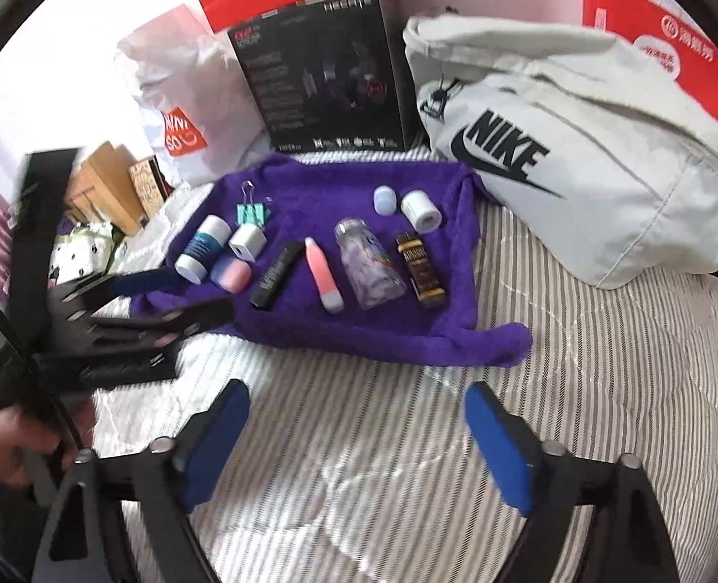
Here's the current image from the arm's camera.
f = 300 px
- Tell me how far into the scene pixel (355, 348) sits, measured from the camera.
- 0.213 meters
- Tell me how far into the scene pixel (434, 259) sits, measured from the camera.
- 0.263 meters
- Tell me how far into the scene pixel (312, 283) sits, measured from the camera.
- 0.277 meters
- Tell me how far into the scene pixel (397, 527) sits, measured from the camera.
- 0.154 meters
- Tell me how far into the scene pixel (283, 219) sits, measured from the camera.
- 0.341 meters
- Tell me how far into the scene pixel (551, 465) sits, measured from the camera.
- 0.055 meters
